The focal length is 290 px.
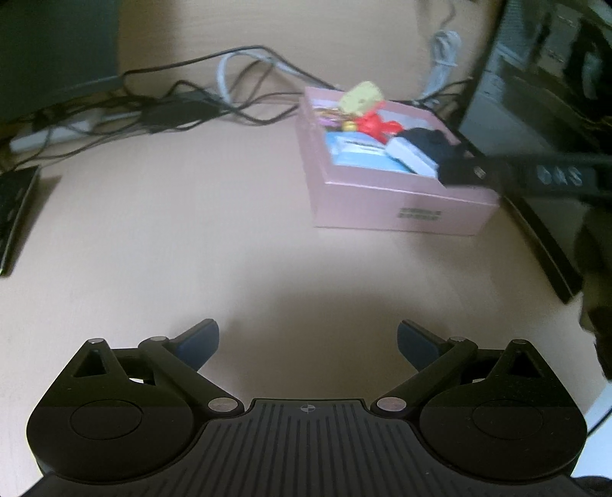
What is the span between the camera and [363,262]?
0.236 meters

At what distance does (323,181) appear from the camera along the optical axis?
22.1 cm

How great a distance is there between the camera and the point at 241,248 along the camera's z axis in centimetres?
22.3

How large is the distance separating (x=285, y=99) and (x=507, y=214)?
1.275 feet

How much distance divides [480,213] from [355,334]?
0.625ft

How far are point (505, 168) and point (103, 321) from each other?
25.6 cm

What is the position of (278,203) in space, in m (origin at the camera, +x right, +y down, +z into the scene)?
(-0.027, -0.045, 0.264)

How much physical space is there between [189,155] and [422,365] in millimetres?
307

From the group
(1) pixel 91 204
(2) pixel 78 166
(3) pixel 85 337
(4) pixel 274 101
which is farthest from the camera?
(4) pixel 274 101

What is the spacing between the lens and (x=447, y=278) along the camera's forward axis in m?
0.241

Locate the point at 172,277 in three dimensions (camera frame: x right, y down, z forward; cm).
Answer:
(-10.0, 1.9, 19.4)

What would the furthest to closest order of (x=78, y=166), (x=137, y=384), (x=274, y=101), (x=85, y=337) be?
(x=274, y=101)
(x=78, y=166)
(x=85, y=337)
(x=137, y=384)

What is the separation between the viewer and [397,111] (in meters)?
0.357

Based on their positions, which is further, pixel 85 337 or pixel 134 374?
pixel 85 337

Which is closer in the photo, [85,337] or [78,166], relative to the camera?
[85,337]

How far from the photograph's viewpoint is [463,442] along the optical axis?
0.140ft

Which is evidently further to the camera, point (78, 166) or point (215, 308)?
point (78, 166)

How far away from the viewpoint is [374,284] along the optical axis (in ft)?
0.730

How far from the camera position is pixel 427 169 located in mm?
244

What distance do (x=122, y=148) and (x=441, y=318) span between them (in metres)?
0.396

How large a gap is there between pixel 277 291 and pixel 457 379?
14.7 centimetres

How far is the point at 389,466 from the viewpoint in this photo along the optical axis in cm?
4.1

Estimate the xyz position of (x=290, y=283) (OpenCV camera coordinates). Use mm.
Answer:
(-12, 23, 210)
